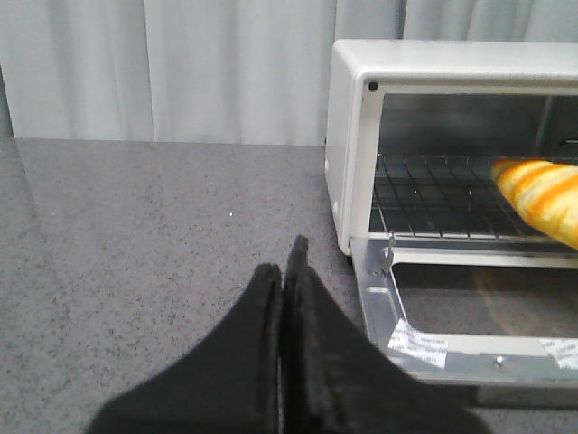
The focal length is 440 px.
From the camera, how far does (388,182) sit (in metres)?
0.589

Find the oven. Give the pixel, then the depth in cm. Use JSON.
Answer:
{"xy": [352, 136], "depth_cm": 37.5}

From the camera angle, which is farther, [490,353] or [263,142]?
[263,142]

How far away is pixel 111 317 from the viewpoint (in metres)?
0.384

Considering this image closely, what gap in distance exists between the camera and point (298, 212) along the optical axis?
22.34 inches

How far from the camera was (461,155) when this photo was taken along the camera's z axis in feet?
1.934

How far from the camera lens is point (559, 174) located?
14.66 inches

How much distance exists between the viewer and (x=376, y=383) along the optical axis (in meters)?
0.066

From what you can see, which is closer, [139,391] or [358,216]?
[139,391]

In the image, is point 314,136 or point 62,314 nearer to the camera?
point 62,314

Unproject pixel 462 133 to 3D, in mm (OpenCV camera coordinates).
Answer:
(225, -82, 578)

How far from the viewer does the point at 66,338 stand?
14.23 inches

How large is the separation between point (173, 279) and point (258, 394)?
0.392 m

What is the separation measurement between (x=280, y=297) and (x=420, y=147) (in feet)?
1.682

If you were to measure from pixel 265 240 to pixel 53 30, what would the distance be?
0.525 m

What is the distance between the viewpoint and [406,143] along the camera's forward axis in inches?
22.88

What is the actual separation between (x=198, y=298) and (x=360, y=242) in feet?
0.524

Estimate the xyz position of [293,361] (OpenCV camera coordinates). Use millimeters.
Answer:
(1, 33, 89)
